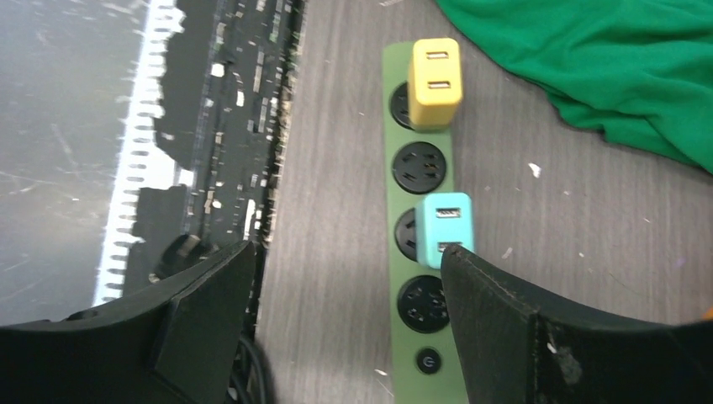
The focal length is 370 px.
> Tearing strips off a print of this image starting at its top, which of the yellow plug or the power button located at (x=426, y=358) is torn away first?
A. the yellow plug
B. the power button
A.
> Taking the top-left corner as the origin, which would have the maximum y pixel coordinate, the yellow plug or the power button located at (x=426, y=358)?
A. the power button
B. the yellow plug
A.
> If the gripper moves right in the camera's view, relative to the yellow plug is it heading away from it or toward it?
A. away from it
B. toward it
B.
